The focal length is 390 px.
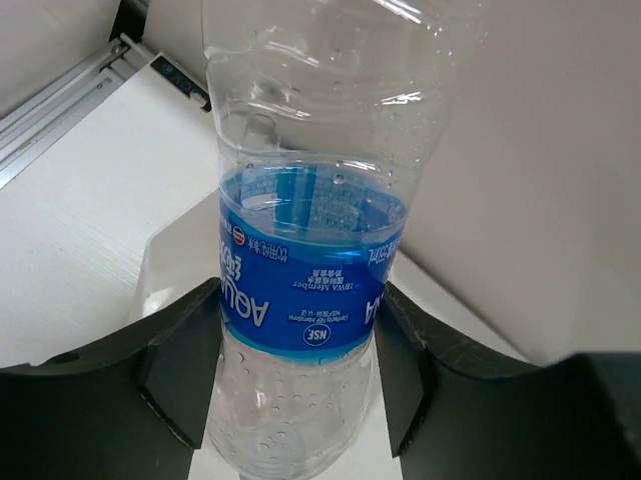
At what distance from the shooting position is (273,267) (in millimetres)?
106

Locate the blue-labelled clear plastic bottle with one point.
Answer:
(300, 269)

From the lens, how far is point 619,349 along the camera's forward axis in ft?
2.364

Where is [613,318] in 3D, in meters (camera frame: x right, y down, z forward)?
(0.511, 0.127, 0.660)

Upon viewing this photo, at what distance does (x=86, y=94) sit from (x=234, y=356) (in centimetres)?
57.7

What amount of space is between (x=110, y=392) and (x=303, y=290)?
0.059 m

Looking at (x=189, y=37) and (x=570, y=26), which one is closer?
(x=570, y=26)

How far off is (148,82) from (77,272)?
30.8 cm

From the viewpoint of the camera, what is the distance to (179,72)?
2.056ft

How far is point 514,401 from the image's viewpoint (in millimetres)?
39

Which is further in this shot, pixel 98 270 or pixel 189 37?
pixel 189 37

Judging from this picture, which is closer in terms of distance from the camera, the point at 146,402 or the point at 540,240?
the point at 146,402

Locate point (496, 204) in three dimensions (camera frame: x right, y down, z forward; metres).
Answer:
(0.270, -0.058, 0.577)

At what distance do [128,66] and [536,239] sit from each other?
67.9 centimetres

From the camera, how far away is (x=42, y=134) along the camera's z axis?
1.665ft

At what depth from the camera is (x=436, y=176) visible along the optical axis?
58.5 cm

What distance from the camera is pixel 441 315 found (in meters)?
0.777

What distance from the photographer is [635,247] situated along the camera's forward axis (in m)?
0.528
